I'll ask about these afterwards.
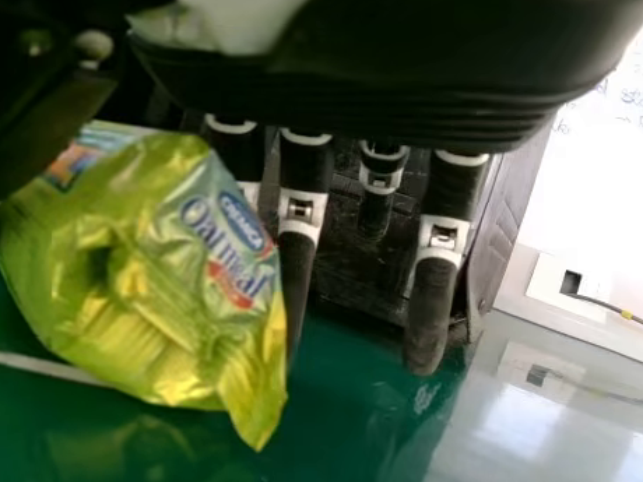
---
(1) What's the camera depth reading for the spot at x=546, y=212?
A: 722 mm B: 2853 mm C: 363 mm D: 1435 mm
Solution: A
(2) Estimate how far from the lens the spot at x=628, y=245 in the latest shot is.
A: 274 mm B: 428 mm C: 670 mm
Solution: C
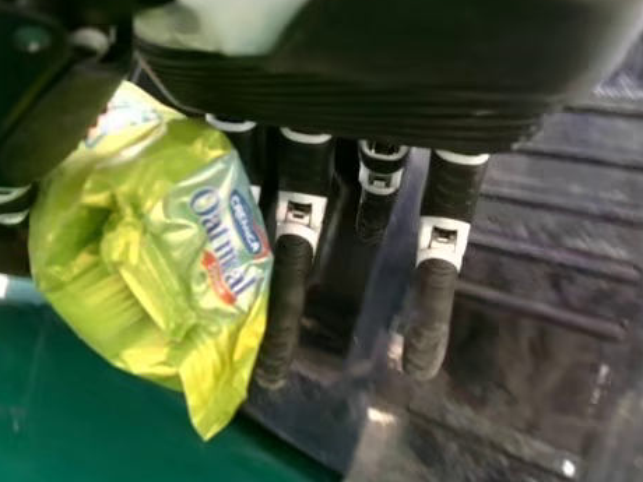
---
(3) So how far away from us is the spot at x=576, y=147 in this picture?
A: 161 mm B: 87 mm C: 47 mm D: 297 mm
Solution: A
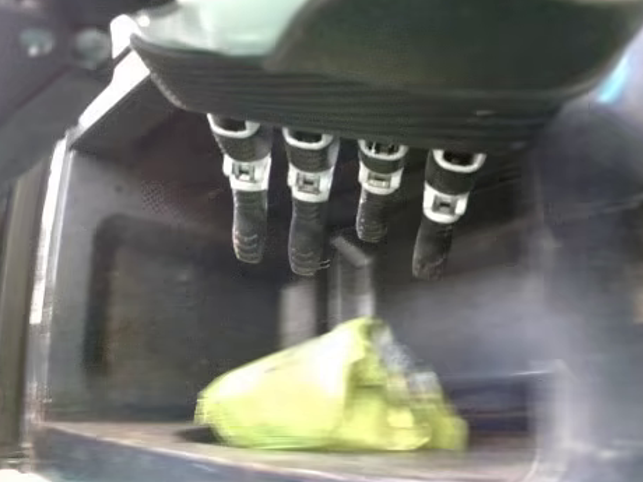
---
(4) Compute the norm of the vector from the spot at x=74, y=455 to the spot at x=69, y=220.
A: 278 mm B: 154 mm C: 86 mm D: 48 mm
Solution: B
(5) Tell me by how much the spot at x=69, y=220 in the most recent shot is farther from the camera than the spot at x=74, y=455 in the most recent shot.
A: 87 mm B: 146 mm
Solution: A
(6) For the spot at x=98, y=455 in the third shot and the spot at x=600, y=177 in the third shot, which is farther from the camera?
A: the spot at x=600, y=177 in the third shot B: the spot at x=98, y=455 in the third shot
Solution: B
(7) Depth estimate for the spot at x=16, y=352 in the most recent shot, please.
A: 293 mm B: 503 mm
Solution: A
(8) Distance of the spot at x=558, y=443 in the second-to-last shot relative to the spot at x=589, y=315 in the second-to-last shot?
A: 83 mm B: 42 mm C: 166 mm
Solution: B
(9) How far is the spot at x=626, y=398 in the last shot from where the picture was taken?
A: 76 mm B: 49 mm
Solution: A
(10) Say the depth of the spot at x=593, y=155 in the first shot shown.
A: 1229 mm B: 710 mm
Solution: B
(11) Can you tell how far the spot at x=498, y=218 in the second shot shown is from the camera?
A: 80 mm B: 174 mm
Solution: B
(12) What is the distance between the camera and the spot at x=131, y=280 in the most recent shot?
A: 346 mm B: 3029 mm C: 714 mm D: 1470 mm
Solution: A
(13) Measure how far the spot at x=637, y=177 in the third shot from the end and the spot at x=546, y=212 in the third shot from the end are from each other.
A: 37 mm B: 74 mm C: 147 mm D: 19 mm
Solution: C
